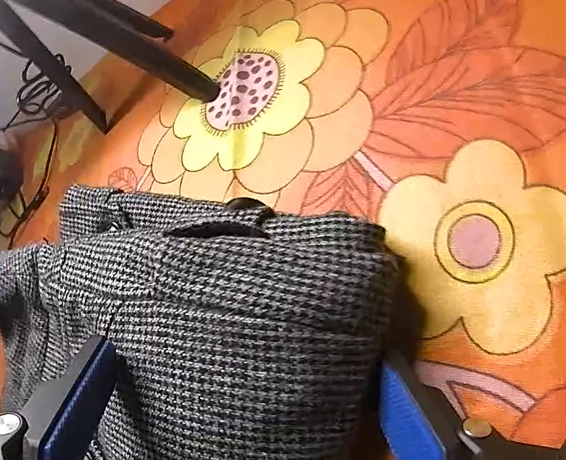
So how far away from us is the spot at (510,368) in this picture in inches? 3.8
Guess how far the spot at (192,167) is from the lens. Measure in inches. 8.2
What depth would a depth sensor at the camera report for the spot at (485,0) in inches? 5.4
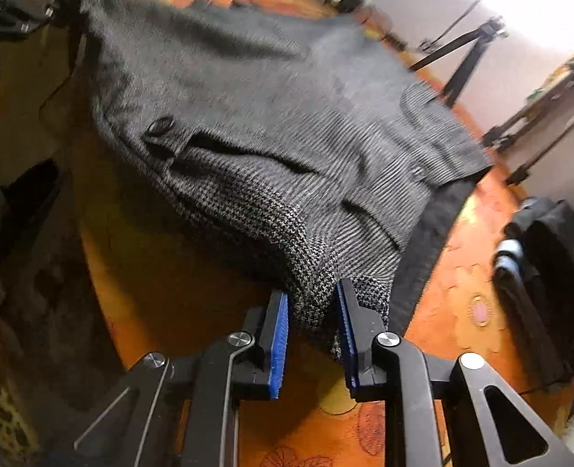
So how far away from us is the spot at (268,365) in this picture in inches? 2.8
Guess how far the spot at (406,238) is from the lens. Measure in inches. 7.4
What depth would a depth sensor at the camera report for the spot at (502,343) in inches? 8.5
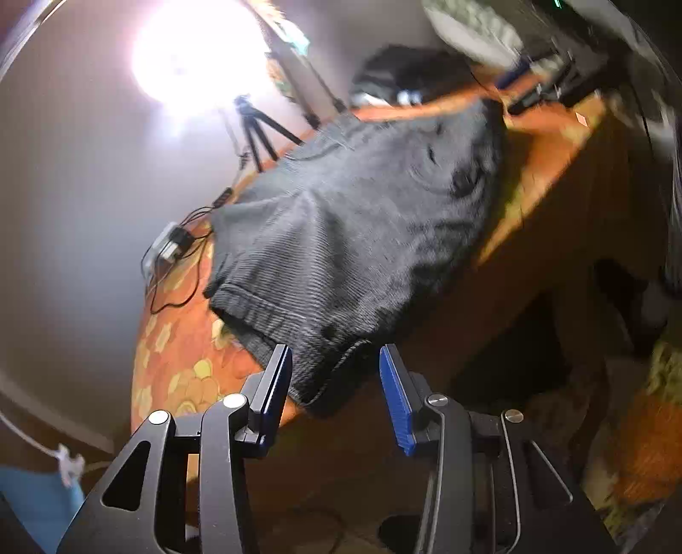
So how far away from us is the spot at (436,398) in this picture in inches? 2.8
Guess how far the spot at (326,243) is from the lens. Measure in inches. 8.9
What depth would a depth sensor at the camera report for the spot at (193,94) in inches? 16.1
